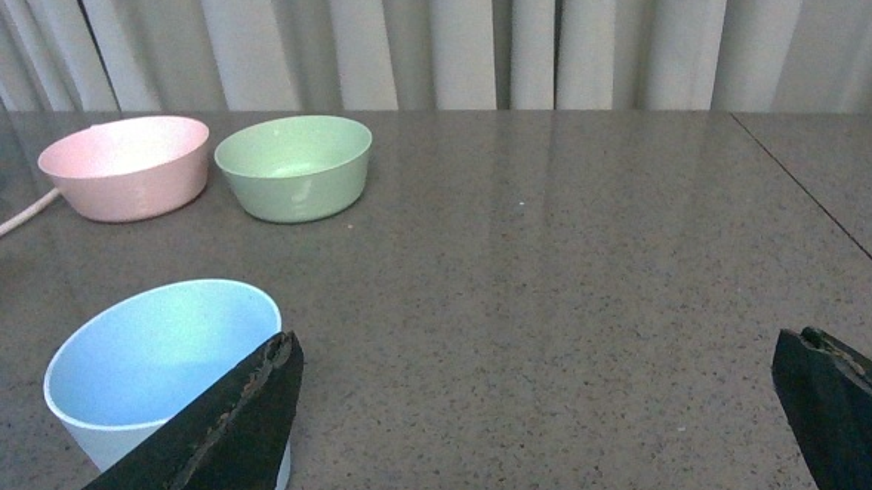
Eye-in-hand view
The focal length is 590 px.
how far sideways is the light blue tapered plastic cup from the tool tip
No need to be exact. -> Left: 5 in
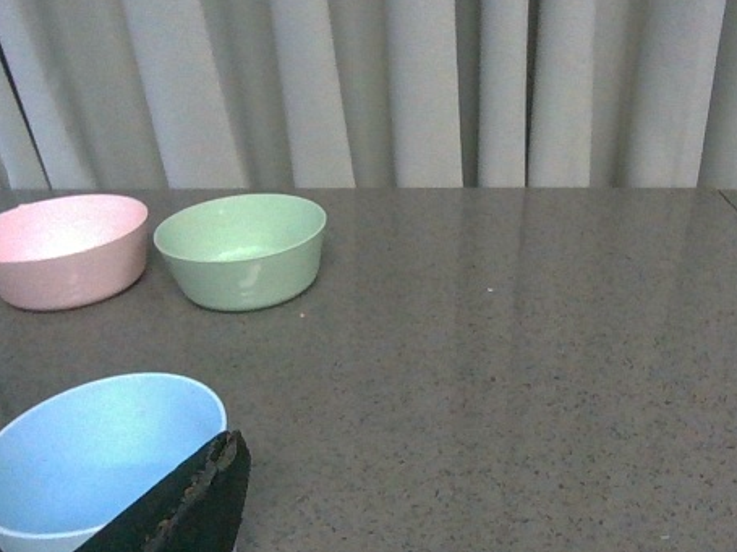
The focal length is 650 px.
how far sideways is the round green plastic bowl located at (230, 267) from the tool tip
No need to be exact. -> Left: 5 in
